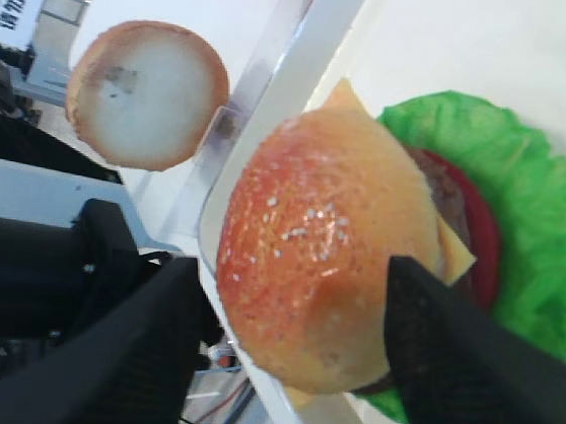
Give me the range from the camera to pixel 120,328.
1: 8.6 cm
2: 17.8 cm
1: 8.6 cm
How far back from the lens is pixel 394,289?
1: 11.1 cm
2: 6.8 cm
1: 11.1 cm
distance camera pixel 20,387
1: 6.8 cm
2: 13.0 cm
1: 6.8 cm
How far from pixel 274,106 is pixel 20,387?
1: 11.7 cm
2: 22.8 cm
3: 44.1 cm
2: 22.8 cm
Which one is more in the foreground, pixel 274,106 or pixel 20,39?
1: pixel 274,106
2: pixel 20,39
1: pixel 274,106
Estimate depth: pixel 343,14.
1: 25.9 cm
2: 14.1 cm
1: 25.9 cm
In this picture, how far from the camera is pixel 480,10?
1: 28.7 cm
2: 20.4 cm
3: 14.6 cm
2: 20.4 cm
